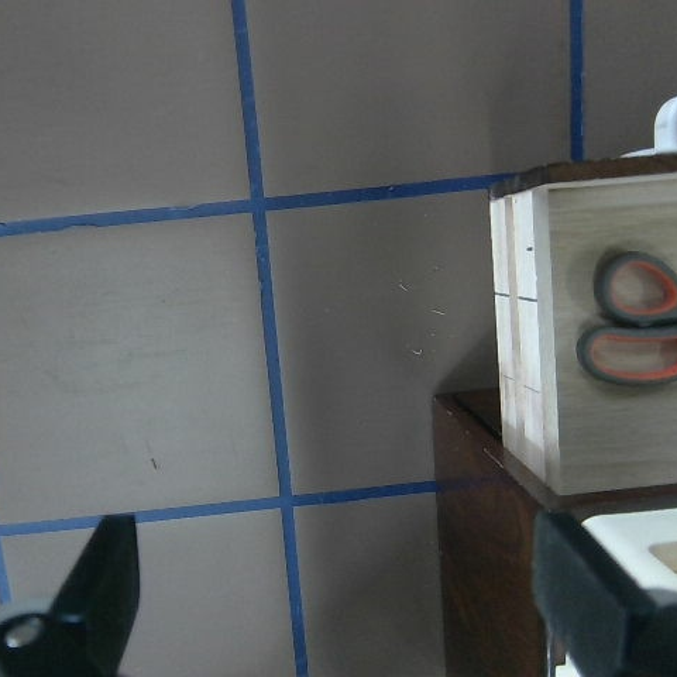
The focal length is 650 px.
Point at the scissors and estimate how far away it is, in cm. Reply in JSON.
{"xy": [646, 319], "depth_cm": 36.1}
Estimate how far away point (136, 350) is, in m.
0.511
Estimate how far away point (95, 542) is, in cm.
13.3
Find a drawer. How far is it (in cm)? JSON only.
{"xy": [525, 325], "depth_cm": 37.9}
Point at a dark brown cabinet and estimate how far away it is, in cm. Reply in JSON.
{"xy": [488, 536], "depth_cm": 42.0}
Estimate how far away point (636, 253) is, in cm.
35.5
